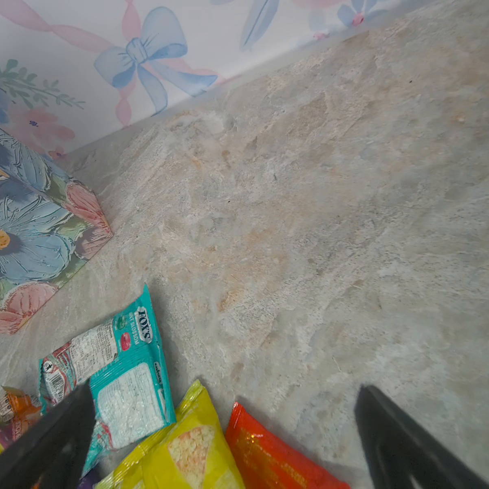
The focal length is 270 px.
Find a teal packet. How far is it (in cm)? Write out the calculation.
Location: (115, 353)
Edges: (84, 332), (144, 437)
Size in pixels = sqrt((144 - 84)^2 + (437 - 332)^2) = 121 px
Physical size ≈ 12.5 cm
Distance from the camera = focal length * physical size / size in pixels = 270 * 12.5 / 121 = 27.9 cm
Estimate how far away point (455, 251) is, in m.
0.225
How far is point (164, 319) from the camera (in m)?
0.314
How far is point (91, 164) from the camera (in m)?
0.471
